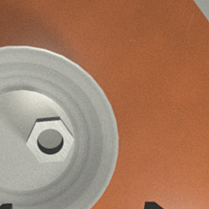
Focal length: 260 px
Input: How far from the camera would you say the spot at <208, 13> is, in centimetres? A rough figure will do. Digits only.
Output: 130
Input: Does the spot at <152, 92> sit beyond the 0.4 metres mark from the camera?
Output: No.
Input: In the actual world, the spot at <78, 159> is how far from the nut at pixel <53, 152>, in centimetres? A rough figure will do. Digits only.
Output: 3
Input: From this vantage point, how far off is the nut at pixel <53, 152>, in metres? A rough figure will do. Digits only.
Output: 0.24
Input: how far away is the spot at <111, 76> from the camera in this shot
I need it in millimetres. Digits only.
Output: 261
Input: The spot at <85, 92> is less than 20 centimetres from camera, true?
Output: No.
